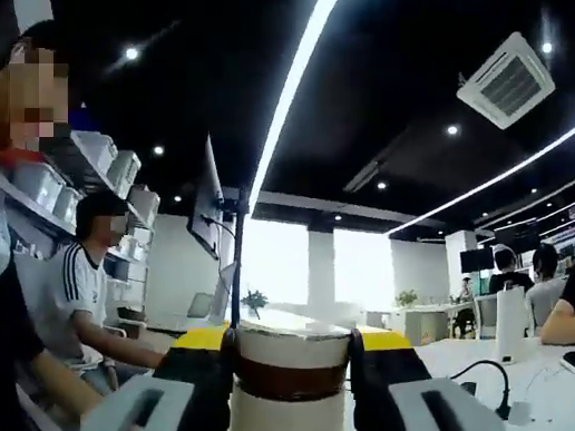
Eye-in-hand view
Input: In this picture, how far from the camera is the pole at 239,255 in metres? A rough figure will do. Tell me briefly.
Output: Its depth is about 0.9 m.
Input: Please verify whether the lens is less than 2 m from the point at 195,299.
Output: nope
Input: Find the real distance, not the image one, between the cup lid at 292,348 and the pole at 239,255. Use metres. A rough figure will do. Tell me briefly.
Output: About 0.9 m apart.
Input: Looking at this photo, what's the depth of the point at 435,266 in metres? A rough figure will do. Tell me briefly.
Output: 5.2 m or so.
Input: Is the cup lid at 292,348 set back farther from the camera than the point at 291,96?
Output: nope
